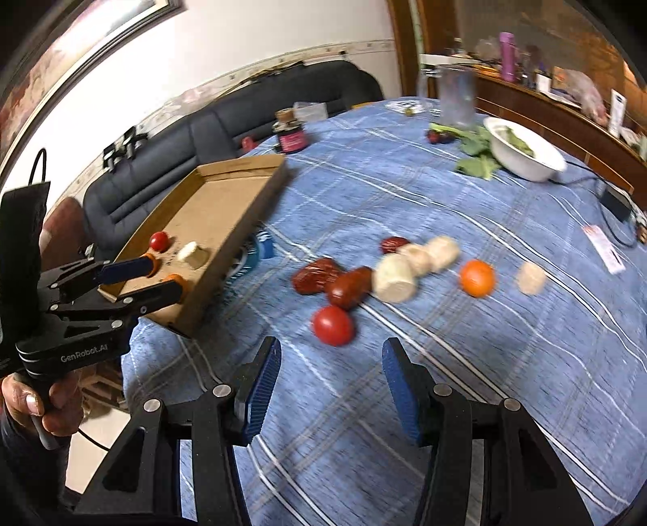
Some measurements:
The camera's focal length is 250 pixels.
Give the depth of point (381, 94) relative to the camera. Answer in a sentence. The distance between the lens and point (381, 94) is 1.171 m.
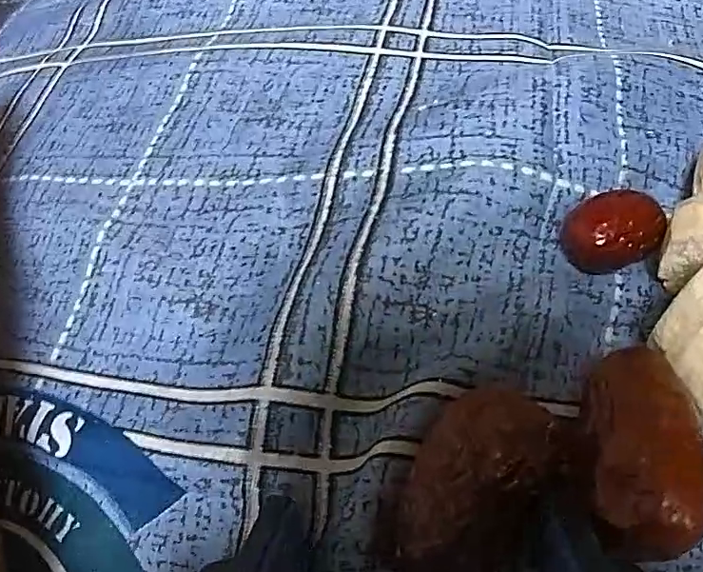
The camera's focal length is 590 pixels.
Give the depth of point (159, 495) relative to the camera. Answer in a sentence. The distance between the lens and point (159, 495) is 0.125 m.
